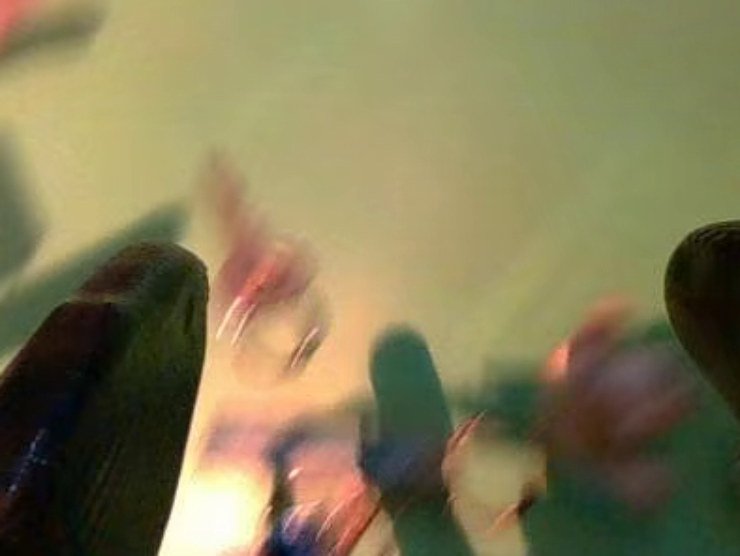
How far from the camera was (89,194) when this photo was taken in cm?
23.1

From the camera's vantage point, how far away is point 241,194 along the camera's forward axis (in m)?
0.229

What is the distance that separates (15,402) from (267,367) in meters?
0.148

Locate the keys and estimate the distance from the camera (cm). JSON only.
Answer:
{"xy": [339, 502], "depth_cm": 20.4}

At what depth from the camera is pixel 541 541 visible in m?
0.200

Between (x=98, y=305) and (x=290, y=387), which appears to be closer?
(x=98, y=305)

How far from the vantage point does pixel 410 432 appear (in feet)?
0.682

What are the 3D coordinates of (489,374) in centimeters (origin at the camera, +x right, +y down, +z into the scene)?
(3.3, 2.7, 21.2)

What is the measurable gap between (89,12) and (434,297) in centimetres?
15.1

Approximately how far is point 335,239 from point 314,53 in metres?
0.065

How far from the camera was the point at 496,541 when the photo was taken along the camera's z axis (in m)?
0.200

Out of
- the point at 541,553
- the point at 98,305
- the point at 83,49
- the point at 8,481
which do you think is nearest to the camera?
the point at 8,481

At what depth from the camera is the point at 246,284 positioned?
22.1cm

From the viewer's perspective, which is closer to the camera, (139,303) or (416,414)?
(139,303)

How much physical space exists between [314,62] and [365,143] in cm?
3.4

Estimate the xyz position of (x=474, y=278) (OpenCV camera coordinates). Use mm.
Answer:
(30, 0, 220)

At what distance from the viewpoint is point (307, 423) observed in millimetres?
209

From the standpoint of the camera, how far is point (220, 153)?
0.765 feet
